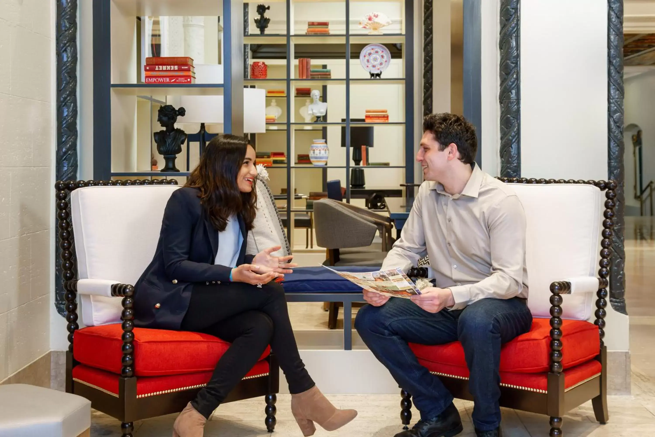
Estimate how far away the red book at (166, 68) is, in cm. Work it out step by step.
Edges: (144, 67), (194, 68)
Physical span ≈ 25.0 cm
Span in pixels = √((194 - 144)² + (68 - 67)²) = 50 px
Focal length ≈ 680 px
Depth = focal length · physical span / span in pixels = 680 · 25.0 / 50 = 340.0 cm
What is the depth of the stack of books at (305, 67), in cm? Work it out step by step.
Edges: (304, 58), (304, 78)
Physical span ≈ 21.4 cm
Span in pixels = 78 - 58 = 20 px
Depth = focal length · physical span / span in pixels = 680 · 21.4 / 20 = 727.6 cm
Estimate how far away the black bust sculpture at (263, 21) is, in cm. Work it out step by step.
Edges: (266, 5), (260, 34)
Physical span ≈ 31.0 cm
Span in pixels = √((266 - 260)² + (34 - 5)²) = 30 px
Depth = focal length · physical span / span in pixels = 680 · 31.0 / 30 = 702.7 cm
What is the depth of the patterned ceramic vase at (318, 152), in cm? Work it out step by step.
Edges: (318, 139), (318, 165)
Physical span ≈ 27.3 cm
Span in pixels = 165 - 139 = 26 px
Depth = focal length · physical span / span in pixels = 680 · 27.3 / 26 = 714.0 cm
